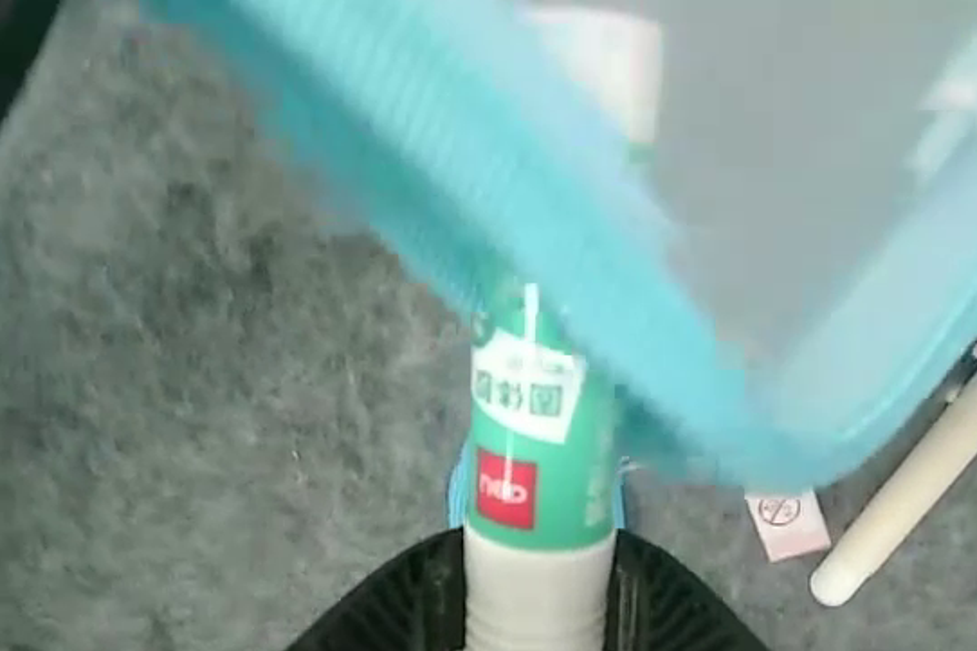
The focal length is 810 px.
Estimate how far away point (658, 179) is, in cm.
18.0
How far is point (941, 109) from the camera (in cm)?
17.5
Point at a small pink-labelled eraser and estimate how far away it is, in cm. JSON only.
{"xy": [790, 522], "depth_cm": 20.2}
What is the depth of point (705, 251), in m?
0.186
